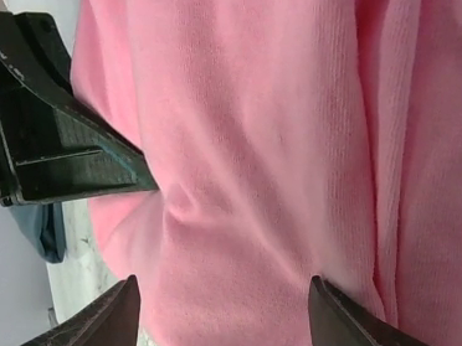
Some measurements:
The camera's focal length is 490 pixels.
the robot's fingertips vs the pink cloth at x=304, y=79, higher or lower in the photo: lower
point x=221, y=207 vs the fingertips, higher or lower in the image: higher
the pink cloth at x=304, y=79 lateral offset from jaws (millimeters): 21 to the right
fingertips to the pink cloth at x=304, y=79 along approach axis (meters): 0.024
